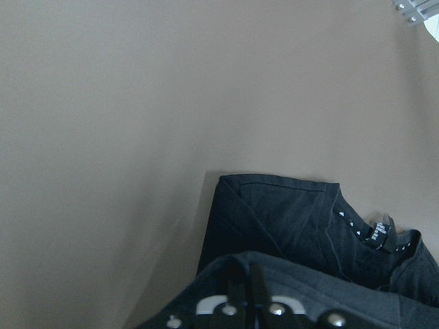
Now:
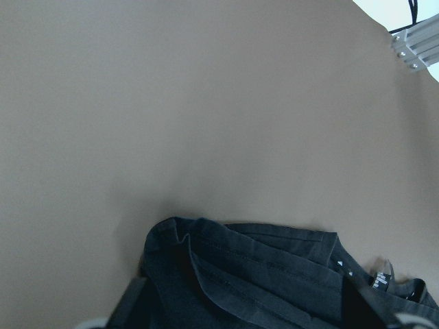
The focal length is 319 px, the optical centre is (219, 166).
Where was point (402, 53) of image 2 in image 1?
[401, 6]
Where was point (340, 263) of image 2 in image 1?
[342, 214]
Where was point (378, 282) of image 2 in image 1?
[377, 232]
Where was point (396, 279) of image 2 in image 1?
[395, 229]
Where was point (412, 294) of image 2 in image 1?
[408, 244]
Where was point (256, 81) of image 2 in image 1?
[258, 29]
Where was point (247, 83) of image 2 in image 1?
[248, 31]
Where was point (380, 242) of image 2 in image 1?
[379, 194]
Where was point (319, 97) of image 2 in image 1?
[320, 48]
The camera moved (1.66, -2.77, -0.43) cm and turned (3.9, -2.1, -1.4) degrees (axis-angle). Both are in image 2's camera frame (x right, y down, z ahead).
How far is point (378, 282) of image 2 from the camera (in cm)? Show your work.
Match in image 1: (377, 232)
Lens distortion: small
Without the rotation = (377, 232) rotated by (-3.9, 2.1, 1.4) degrees = (393, 261)
Disparity in y = 261 - 282 = -21 px
Pixels from centre = 261 - 166 = 95 px
Depth = (focal length * move down - pixels from centre * move ahead) / disparity = (319 * (-2.77) - 95 * (-0.43)) / (-21) = (-883.63 - (-40.85)) / (-21) = -842.78 / (-21) = 40.1 cm
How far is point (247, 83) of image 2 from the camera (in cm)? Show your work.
Match in image 1: (248, 31)
Lens distortion: small
Without the rotation = (248, 31) rotated by (-3.9, 2.1, 1.4) degrees = (262, 56)
Disparity in y = 56 - 83 = -27 px
Pixels from centre = 56 - 166 = -110 px
Depth = (focal length * move down - pixels from centre * move ahead) / disparity = (319 * (-2.77) - (-110) * (-0.43)) / (-27) = (-883.63 - 47.3) / (-27) = -930.93 / (-27) = 34.5 cm
